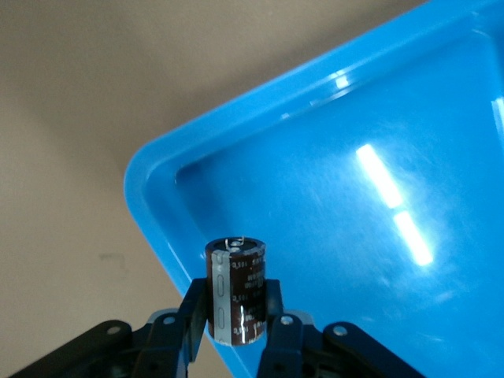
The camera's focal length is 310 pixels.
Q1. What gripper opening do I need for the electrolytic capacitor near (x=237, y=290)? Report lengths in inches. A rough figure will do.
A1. 1 inch

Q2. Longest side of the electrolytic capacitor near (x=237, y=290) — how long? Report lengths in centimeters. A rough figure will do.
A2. 5 centimeters

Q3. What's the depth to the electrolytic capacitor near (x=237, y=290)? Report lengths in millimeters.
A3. 138 millimeters

